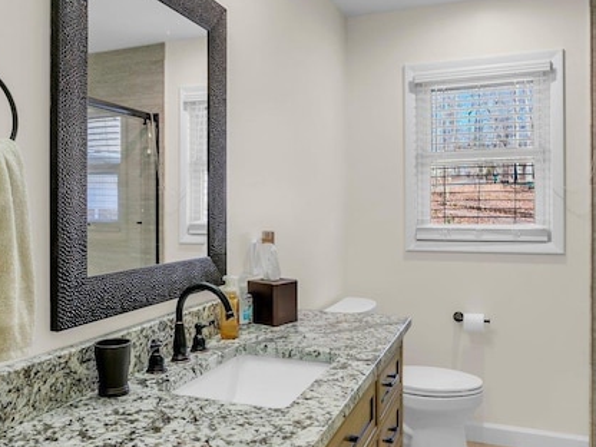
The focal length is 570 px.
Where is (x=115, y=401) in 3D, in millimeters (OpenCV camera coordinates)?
(-383, 374, 1172)

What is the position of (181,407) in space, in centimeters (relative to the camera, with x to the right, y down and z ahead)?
(-24, 37, 114)

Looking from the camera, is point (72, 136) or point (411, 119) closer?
point (72, 136)

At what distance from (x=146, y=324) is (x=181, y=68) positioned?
2.53ft

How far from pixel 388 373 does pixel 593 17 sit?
92.5 inches

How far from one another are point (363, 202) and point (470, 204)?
2.03ft

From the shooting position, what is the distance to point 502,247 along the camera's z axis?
327cm

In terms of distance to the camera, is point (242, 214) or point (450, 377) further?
point (450, 377)

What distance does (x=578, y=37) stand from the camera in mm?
3118

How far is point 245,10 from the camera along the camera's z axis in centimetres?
215

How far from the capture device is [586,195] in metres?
3.13

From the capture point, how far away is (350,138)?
3.55 metres

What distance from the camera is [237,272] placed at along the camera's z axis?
2.07 m

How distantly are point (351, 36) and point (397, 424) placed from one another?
239 cm

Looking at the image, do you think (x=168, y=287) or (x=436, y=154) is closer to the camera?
(x=168, y=287)

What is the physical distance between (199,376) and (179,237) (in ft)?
1.42

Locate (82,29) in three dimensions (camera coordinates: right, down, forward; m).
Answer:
(-0.49, -0.44, 1.26)

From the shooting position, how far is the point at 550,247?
319 cm

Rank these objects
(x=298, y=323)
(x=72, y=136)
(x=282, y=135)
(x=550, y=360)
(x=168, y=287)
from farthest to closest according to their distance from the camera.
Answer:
1. (x=550, y=360)
2. (x=282, y=135)
3. (x=298, y=323)
4. (x=168, y=287)
5. (x=72, y=136)

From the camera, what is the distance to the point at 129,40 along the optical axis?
4.74 ft

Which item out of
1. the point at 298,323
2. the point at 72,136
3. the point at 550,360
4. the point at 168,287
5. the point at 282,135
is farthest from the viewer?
the point at 550,360

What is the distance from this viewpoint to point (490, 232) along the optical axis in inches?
130

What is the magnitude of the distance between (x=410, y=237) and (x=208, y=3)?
2.02 m
